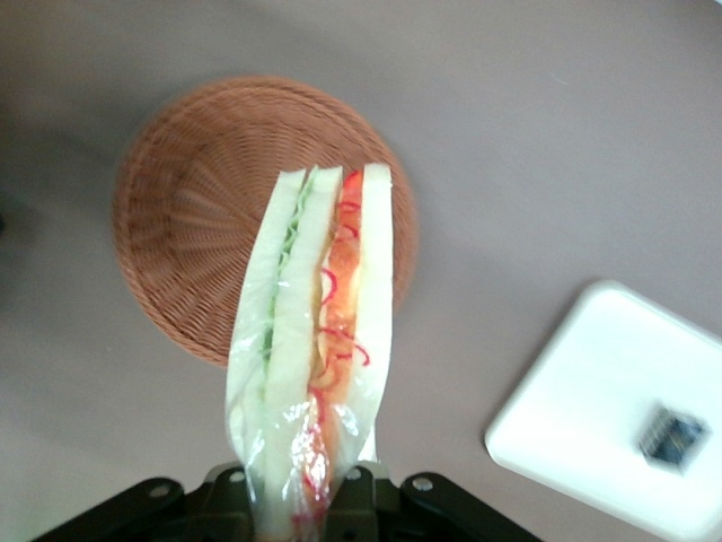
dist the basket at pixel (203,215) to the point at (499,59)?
33.2 centimetres or so.
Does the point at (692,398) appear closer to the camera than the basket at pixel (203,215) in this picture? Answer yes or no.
No.
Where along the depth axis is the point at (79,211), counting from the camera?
44.8 centimetres from the camera.
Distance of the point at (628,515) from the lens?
Around 59.5 centimetres.
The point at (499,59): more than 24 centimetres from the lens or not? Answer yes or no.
Yes.
